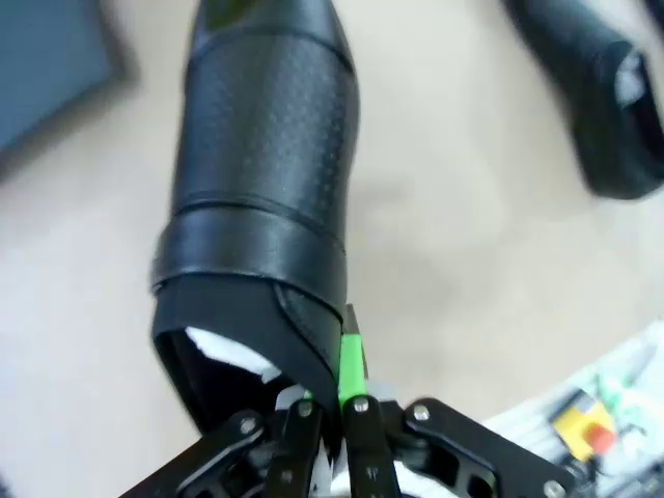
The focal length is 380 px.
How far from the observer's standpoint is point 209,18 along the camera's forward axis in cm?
12.3

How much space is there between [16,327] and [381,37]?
1.525 ft

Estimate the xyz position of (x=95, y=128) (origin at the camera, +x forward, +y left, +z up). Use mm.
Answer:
(281, 214, 115)

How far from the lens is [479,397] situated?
0.319m

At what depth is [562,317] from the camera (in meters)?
0.314

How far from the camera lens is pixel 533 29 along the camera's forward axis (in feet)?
0.839

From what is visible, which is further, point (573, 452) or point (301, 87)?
point (573, 452)

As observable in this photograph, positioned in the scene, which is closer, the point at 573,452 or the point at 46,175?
the point at 46,175

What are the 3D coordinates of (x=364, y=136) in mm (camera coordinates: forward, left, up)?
(291, -25, 95)

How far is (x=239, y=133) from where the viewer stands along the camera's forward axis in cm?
10.9

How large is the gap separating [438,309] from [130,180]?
11.30 inches

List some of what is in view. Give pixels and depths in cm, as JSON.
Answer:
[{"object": "dark flat panel", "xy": [47, 53], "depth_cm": 20.2}, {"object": "held shoe", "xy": [265, 187], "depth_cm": 10.8}]

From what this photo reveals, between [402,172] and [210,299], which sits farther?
[402,172]

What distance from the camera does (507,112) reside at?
0.957 ft

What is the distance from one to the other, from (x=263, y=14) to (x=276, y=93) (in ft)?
0.122

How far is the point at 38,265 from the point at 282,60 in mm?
336

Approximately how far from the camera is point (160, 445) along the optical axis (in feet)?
1.035

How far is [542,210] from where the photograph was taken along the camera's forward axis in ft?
0.994
